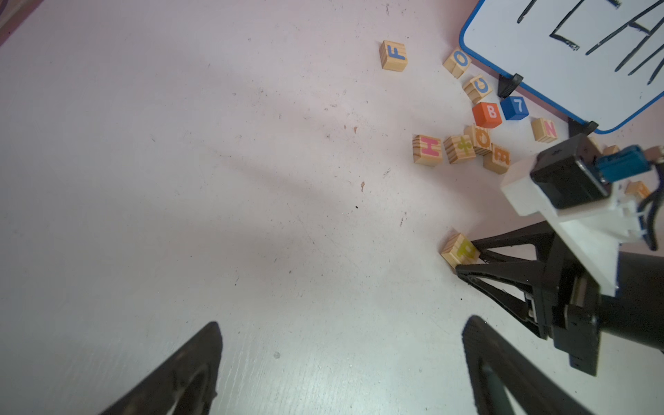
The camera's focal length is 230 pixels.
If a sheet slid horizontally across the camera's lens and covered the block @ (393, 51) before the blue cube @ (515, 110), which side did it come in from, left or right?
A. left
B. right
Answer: A
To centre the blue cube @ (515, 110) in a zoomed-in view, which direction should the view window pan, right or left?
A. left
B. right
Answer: B
